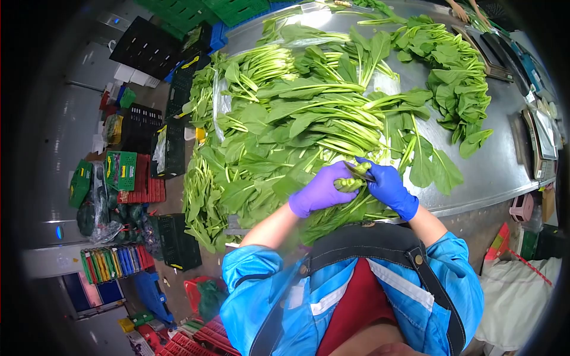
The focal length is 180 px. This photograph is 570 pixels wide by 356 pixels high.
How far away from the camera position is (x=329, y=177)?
32.4cm

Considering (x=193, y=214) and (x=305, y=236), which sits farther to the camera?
(x=193, y=214)

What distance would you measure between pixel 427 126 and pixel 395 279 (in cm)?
52.6

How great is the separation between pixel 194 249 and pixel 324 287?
1849 mm

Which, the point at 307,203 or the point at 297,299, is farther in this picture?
the point at 307,203

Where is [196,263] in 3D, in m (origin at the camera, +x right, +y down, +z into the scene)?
(-1.033, 0.784, 1.640)

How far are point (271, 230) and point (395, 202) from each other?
255mm

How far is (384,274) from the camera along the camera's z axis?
0.633 feet

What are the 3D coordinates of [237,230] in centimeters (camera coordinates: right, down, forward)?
(-20.2, 14.8, 63.6)

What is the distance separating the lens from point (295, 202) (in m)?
0.334

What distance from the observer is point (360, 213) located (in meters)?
0.493

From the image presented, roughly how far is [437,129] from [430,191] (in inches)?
8.35

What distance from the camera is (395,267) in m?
0.207

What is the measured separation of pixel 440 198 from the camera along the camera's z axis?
441mm

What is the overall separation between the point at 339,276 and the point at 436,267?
16.0cm

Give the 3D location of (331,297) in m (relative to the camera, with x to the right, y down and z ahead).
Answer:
(0.045, 0.127, 0.186)

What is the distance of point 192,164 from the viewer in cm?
91.0

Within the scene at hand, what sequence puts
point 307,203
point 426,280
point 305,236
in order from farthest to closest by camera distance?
point 305,236, point 307,203, point 426,280

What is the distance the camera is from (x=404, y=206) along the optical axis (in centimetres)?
31.8

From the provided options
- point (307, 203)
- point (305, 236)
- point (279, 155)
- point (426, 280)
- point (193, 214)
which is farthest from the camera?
point (193, 214)

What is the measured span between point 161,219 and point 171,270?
82.7cm

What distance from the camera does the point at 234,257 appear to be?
31.8cm
